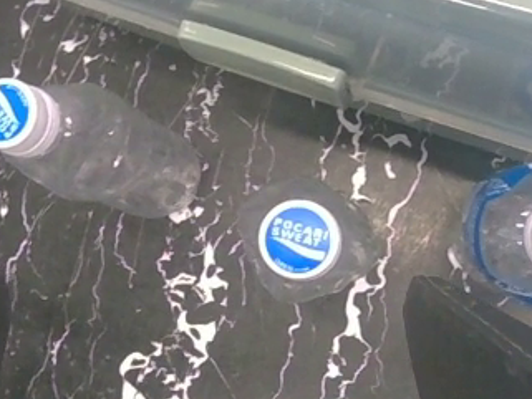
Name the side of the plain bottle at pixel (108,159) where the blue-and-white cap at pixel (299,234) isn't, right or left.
Left
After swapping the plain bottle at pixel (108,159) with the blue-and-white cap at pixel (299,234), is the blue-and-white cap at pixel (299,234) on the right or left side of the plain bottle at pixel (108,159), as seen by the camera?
Left
